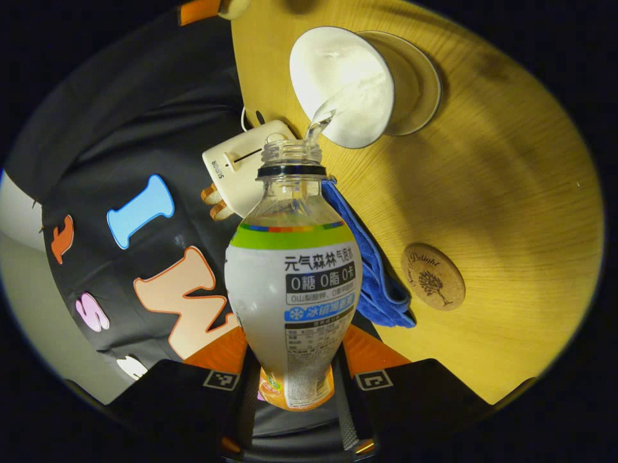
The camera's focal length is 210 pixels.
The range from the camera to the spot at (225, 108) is 24.6 in.
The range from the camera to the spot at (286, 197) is 3.4 in.
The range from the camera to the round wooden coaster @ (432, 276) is 8.4 in.
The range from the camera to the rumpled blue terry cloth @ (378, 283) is 12.8 in.
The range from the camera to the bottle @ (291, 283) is 2.7 in.
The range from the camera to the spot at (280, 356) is 3.1 in.
